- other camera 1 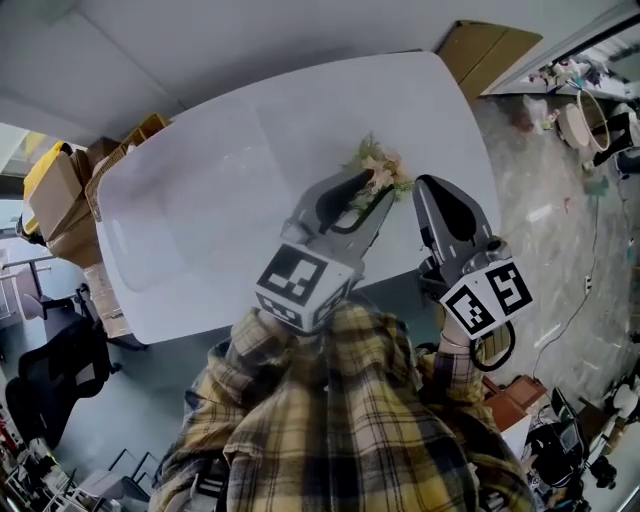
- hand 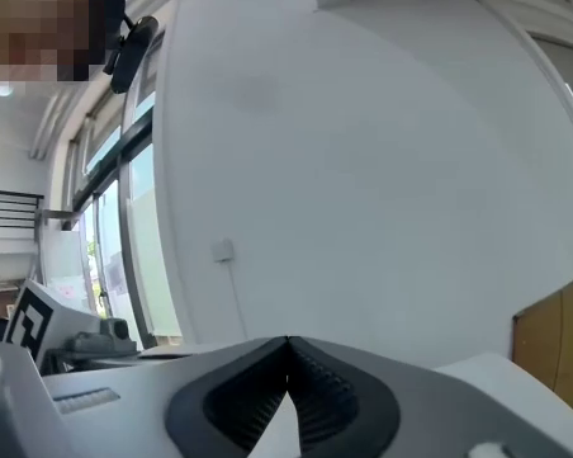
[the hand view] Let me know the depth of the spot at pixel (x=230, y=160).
around 824 millimeters
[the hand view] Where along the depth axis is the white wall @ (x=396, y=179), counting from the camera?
around 598 millimeters
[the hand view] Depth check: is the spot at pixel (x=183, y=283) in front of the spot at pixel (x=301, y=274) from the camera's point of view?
no
